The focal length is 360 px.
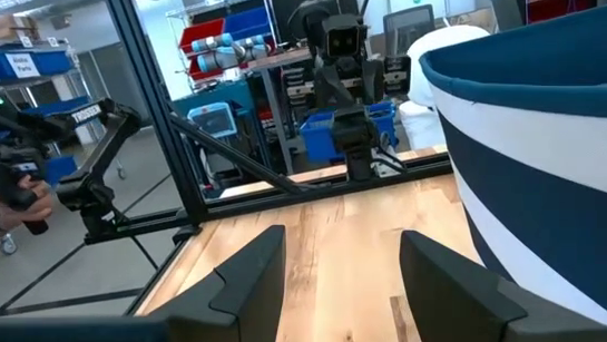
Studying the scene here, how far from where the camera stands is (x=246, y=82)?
8.585 ft

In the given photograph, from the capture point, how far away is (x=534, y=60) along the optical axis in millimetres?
388

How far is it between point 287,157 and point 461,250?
7.649 feet

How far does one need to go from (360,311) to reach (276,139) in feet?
8.381

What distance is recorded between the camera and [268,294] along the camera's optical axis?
7.9 centimetres

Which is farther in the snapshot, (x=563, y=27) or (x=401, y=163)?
(x=401, y=163)

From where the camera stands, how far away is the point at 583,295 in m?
0.172

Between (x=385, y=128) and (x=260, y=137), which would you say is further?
(x=260, y=137)

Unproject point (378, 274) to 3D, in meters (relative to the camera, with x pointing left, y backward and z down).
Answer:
(-0.099, -0.470, 0.137)

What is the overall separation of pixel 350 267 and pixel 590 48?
1.240ft

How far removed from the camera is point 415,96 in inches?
69.42

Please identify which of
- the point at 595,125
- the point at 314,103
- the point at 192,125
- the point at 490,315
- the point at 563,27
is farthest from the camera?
the point at 192,125

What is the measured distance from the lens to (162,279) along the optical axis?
1.981ft

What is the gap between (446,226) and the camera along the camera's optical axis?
21.01 inches

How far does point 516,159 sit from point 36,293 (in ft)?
9.565

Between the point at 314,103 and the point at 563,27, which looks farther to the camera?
the point at 314,103

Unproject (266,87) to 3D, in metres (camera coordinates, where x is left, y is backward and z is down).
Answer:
(0.267, -2.658, -0.608)

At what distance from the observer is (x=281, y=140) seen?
2773mm

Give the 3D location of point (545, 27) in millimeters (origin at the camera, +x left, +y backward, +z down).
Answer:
(-258, -380, -153)

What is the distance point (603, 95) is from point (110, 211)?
36.16 inches

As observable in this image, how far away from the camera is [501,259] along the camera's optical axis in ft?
0.882

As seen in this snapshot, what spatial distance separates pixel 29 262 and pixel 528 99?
3.582 meters

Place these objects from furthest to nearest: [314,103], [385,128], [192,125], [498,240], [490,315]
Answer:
[385,128] > [192,125] > [314,103] > [498,240] > [490,315]
